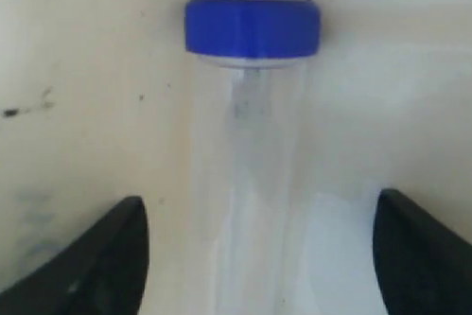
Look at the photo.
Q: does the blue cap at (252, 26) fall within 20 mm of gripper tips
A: No.
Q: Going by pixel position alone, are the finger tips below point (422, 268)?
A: No.
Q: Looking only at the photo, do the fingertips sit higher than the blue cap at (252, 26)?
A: No.
